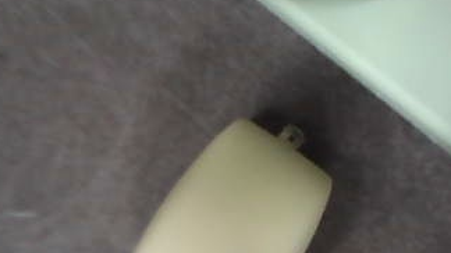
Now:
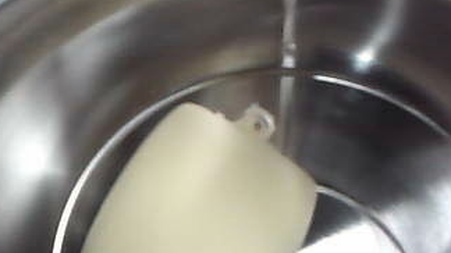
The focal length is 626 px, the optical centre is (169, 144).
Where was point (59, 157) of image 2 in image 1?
out of view
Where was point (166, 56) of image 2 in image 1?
out of view
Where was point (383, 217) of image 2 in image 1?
out of view
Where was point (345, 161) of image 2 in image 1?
out of view
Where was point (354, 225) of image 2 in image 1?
out of view
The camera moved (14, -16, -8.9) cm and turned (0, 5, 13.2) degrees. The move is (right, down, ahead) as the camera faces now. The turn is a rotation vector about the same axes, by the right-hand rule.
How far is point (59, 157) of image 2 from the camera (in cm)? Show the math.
Match in image 1: out of view, so can't triangulate
Estimated depth: about 14.8 cm
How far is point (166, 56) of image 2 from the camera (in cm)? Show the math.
Match in image 1: out of view, so can't triangulate
Estimated depth: about 13.9 cm
